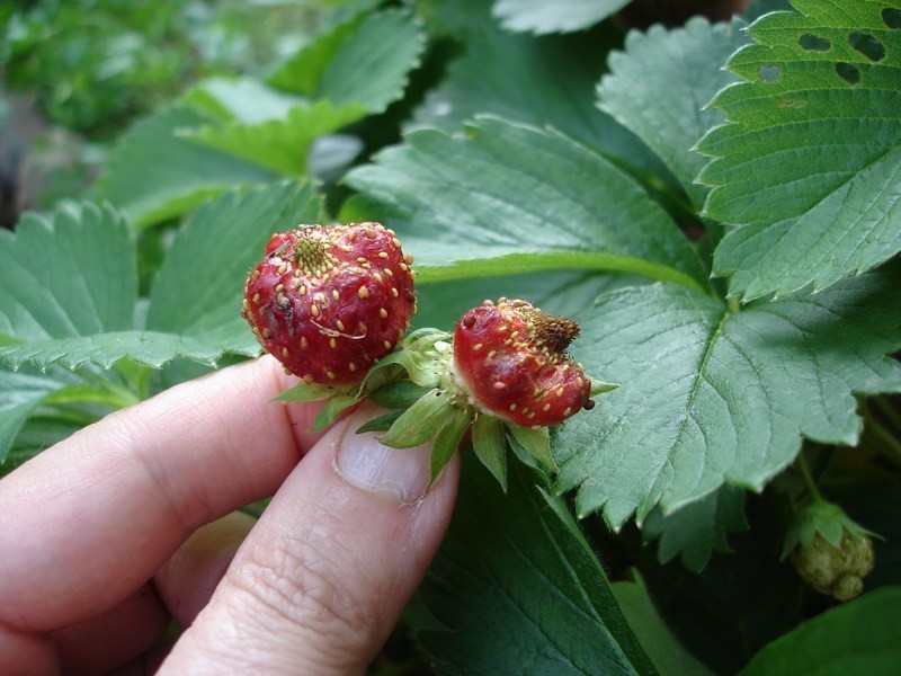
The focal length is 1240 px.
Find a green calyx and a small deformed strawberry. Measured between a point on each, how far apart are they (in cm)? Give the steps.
Green calyx: pixel (431, 410), depth ≈ 17.2 cm
Small deformed strawberry: pixel (489, 384), depth ≈ 16.7 cm
Gap across the image ≈ 0.9 cm
Depth gap = 17.2 - 16.7 = 0.5 cm
Distance = √(gap across the image² + depth gap²) = √(0.9² + 0.5²) = 1.0 cm
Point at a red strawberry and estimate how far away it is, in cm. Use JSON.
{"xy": [331, 300], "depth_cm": 16.9}
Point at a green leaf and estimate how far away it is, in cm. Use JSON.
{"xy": [523, 206], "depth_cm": 22.2}
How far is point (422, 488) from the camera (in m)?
0.18
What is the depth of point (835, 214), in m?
0.19
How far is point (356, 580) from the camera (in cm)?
18.0
